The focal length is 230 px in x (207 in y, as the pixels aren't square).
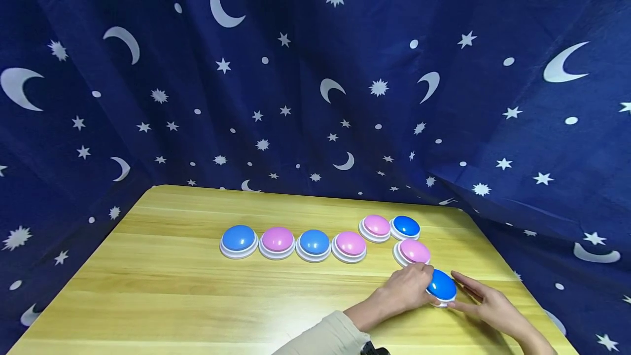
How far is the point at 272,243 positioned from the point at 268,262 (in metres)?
0.046

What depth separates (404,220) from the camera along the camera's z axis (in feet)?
2.099

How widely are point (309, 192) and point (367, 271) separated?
1.011 feet

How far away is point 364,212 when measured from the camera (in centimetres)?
69.2

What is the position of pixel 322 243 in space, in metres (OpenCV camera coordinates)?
(0.029, 0.177, 0.553)

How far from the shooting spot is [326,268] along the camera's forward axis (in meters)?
0.530

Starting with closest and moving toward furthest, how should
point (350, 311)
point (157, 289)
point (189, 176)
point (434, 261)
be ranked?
point (350, 311) < point (157, 289) < point (434, 261) < point (189, 176)

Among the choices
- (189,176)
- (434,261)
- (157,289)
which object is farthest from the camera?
(189,176)

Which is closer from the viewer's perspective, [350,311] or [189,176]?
[350,311]

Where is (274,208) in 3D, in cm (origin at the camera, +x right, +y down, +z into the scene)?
(-10.3, 9.6, 64.5)

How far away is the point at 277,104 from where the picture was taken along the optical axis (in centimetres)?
53.2

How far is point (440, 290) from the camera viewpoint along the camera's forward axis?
19.24 inches

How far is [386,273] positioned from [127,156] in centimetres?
69.8

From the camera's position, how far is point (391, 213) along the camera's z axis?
0.696 m

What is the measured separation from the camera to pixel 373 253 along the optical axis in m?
0.577

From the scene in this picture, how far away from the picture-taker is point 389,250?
1.937 ft

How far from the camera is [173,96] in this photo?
489 mm

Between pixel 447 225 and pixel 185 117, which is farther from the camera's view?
pixel 447 225

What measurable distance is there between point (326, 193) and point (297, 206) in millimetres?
118

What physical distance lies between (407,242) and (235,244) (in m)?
0.427

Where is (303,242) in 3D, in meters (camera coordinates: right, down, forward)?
(-0.016, 0.173, 0.551)

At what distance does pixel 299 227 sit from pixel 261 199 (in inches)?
5.99

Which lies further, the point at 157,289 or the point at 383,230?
the point at 383,230
